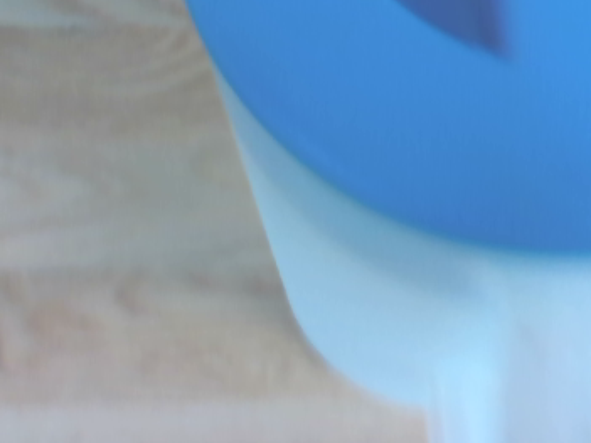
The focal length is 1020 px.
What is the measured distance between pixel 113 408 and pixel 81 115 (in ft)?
0.397

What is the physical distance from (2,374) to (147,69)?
0.136m

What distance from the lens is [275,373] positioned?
393mm

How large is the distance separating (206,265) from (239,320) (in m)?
0.026

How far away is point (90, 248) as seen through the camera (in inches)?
16.06

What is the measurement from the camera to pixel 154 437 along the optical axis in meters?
0.387

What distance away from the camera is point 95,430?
1.274 feet

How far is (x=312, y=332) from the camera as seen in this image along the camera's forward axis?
374mm

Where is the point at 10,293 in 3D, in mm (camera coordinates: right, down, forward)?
(-111, 28, 403)

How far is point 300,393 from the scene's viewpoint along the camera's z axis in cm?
39.0

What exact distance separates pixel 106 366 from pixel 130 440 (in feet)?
0.098

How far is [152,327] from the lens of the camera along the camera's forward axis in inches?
15.71

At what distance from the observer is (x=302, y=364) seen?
1.290 feet

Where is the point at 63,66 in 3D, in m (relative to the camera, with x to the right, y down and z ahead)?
(-0.097, -0.065, 0.430)
